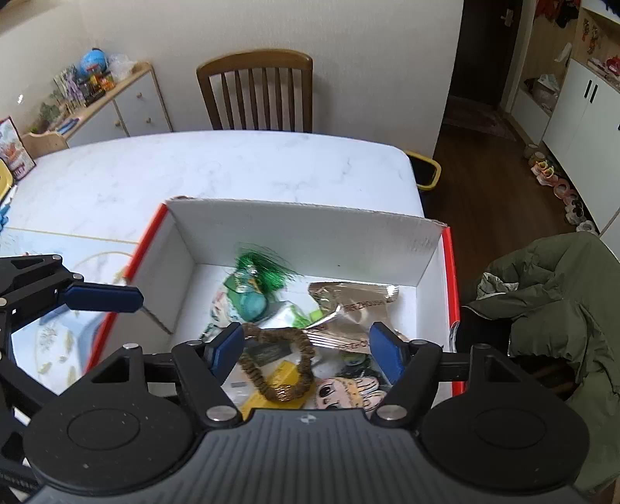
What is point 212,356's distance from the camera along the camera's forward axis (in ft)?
0.310

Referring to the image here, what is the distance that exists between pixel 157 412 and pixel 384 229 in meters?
0.240

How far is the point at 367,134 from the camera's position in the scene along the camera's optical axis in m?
1.206

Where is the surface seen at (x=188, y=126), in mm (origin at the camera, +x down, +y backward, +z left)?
(-659, -1261, 595)

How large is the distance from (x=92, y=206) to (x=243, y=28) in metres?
0.901

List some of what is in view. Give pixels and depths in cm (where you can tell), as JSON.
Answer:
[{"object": "white cardboard box", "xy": [310, 233], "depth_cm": 28.1}, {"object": "green tasselled pouch", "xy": [252, 295], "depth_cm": 27.1}, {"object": "olive jacket", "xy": [558, 310]}, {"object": "table", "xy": [217, 167], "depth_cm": 47.3}, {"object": "brown scrunchie", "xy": [277, 368], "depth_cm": 24.1}, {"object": "wooden chair", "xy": [256, 93], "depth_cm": 102.2}]

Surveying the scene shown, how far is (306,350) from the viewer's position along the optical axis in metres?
0.222

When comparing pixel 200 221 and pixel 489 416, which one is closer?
pixel 489 416

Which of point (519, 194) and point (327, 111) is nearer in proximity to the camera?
point (327, 111)

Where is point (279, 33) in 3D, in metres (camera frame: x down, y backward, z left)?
(-0.857, -0.860, 0.107)

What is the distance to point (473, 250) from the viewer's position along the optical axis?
4.142 ft

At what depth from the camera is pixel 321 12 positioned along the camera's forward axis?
772mm

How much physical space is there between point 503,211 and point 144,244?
5.815 feet

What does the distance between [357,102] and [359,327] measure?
43.88 inches

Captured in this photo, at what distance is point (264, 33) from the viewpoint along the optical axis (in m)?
0.859

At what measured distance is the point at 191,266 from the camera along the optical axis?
1.122 ft

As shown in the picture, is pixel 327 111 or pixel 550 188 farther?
pixel 550 188

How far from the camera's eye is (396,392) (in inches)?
2.59
